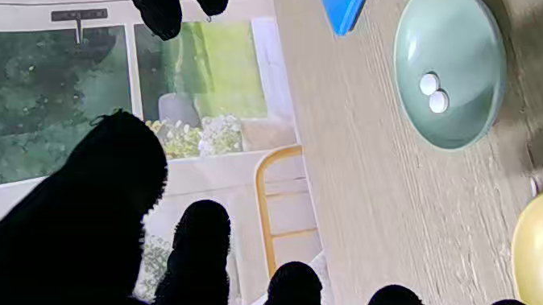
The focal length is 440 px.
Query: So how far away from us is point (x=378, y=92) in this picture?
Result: Estimated at 31.7 centimetres.
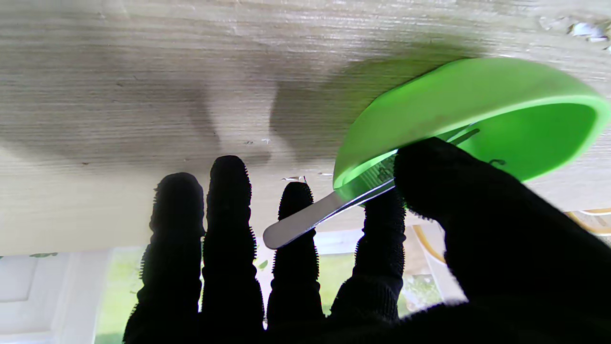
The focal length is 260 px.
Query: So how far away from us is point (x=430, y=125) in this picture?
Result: Estimated at 8.1 centimetres.
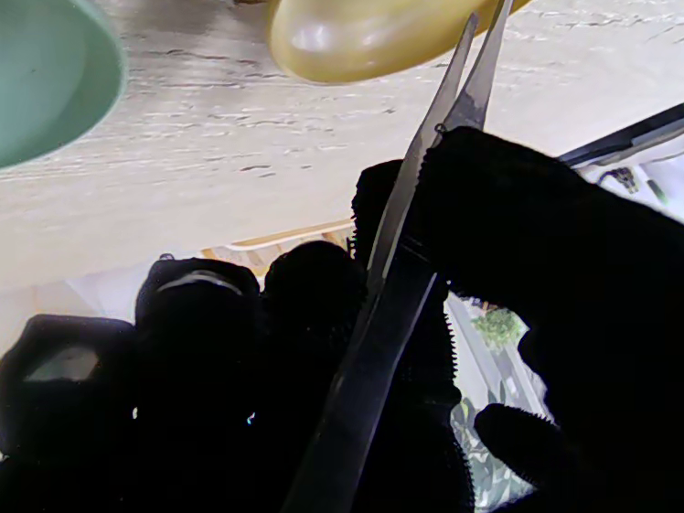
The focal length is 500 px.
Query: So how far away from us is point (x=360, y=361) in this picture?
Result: Estimated at 8.5 centimetres.
